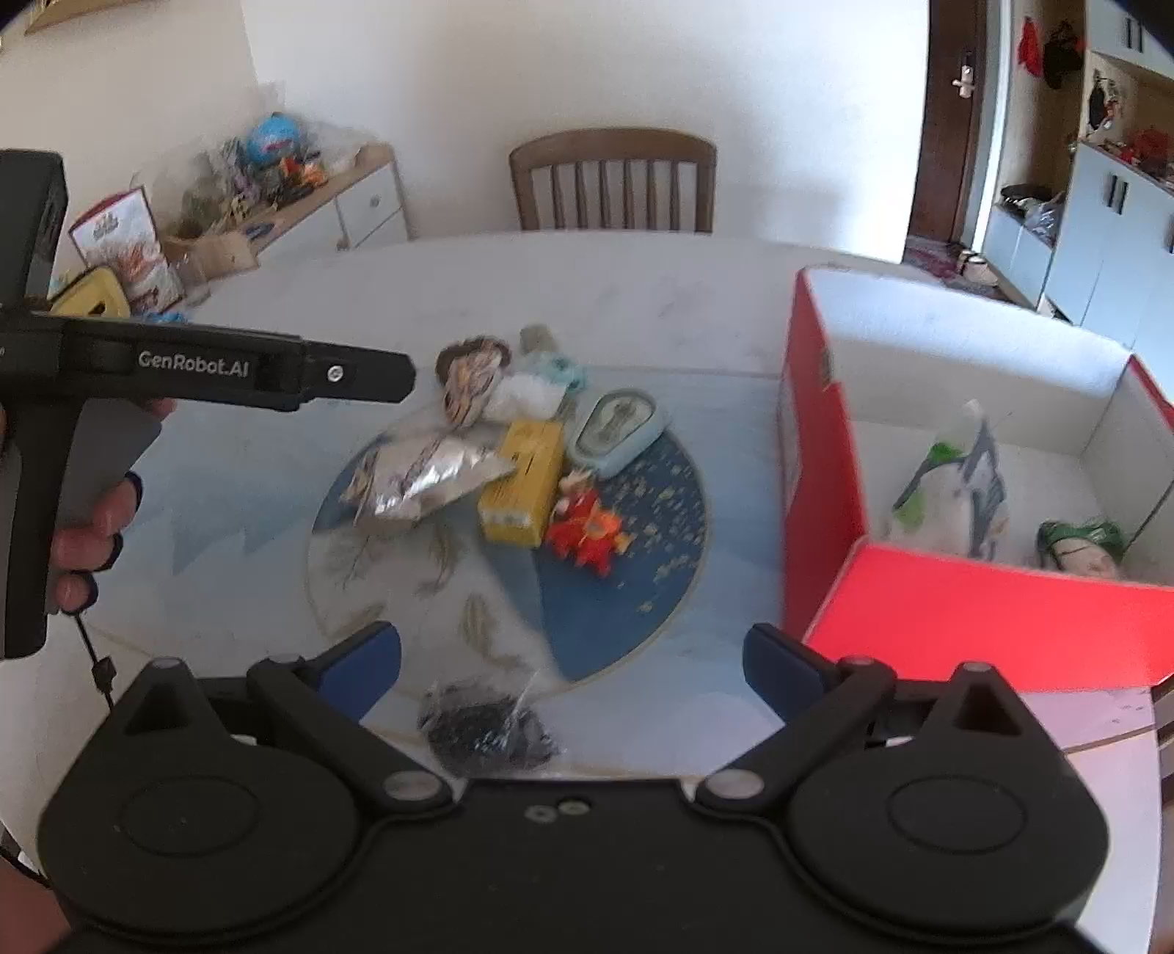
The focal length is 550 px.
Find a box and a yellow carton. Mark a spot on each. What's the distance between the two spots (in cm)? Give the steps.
Box: pixel (882, 356), depth ≈ 30.6 cm
Yellow carton: pixel (515, 505), depth ≈ 28.2 cm
Difference in the image plane ≈ 24.9 cm
Depth difference = 30.6 - 28.2 = 2.4 cm
Total distance = √(difference in the image plane² + depth difference²) = √(24.9² + 2.4²) = 25.0 cm
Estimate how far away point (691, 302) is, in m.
0.47
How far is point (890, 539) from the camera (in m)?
0.27
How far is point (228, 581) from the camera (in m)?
0.30
